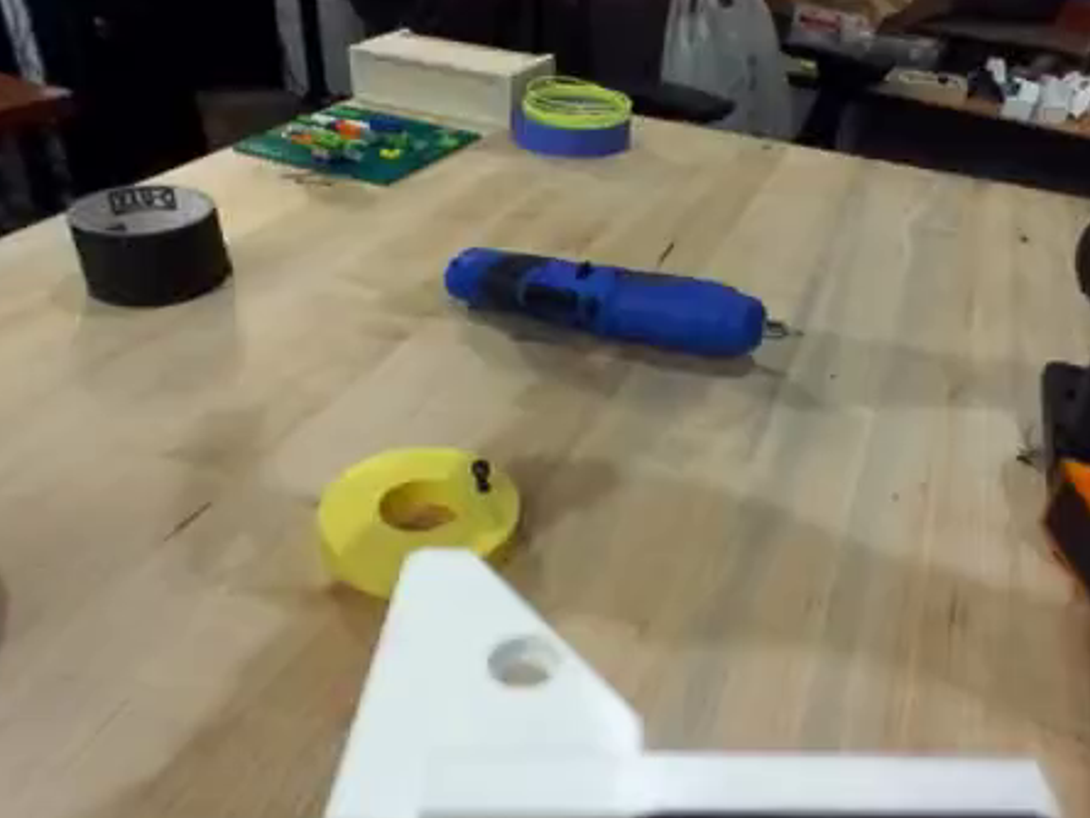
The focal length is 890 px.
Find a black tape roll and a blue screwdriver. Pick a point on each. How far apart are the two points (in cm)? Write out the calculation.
Black tape roll: at (145, 238), depth ≈ 54.4 cm
Blue screwdriver: at (608, 304), depth ≈ 55.2 cm
Difference across the image ≈ 28.5 cm
Depth difference = 55.2 - 54.4 = 0.8 cm
Distance = √(difference across the image² + depth difference²) = √(28.5² + 0.8²) = 28.5 cm
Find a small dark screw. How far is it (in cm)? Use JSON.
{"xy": [478, 473], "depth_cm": 41.0}
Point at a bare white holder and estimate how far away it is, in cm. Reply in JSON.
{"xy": [503, 706], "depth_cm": 12.5}
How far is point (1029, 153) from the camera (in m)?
1.689
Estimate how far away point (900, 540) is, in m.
0.438
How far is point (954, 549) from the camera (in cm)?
43.5
